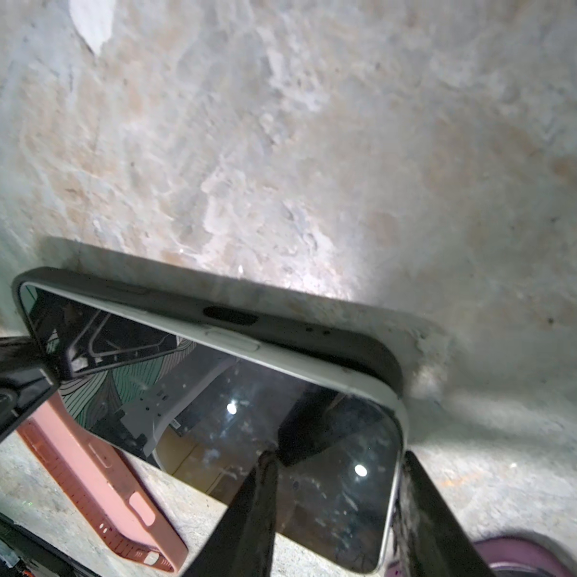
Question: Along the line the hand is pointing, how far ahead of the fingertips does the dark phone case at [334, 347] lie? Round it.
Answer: roughly 0.01 m

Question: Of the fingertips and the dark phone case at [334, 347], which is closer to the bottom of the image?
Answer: the fingertips

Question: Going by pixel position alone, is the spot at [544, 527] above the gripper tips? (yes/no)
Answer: no

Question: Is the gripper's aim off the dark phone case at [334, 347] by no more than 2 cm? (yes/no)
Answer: no

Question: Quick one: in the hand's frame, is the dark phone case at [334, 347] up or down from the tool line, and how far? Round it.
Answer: 0.03 m up

